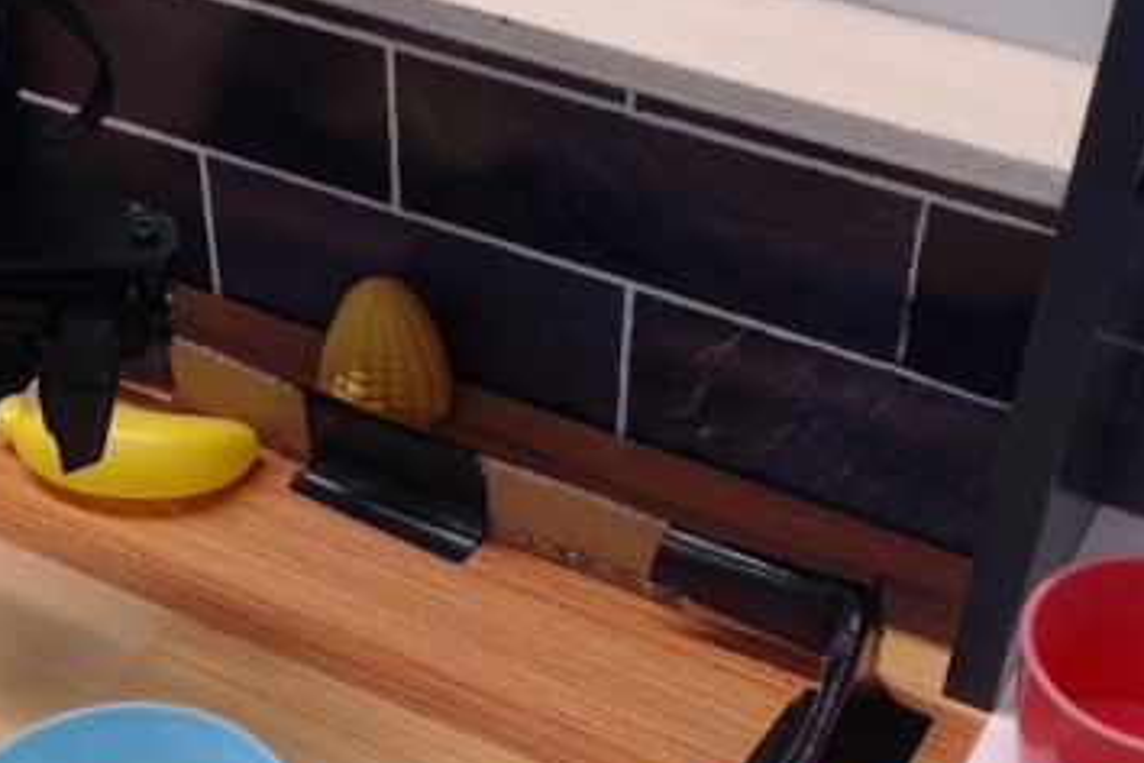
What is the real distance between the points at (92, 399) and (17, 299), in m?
0.026
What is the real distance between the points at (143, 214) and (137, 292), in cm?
1.8
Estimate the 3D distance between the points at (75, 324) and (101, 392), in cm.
2.0
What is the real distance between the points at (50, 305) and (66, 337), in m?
0.011
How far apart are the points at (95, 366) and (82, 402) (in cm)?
1.3
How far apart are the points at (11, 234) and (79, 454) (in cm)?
6.1
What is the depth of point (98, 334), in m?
0.403
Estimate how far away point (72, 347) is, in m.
0.406
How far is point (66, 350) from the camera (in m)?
0.407
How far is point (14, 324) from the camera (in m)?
0.416
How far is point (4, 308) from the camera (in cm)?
41.2
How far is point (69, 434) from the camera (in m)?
0.434
